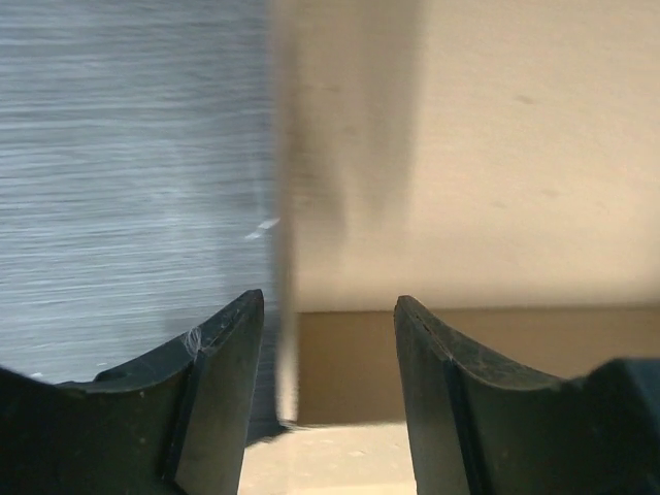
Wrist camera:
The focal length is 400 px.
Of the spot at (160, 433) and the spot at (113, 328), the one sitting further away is the spot at (113, 328).
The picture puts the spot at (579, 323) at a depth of 8.3 inches.
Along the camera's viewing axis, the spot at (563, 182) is 6.8 inches out.
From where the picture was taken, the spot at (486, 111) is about 6.0 inches away.
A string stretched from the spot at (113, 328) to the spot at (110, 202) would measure 2.9 inches.
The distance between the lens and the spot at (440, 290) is 8.1 inches.
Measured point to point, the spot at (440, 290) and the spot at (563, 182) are 2.9 inches apart.
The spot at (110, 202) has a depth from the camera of 6.5 inches.
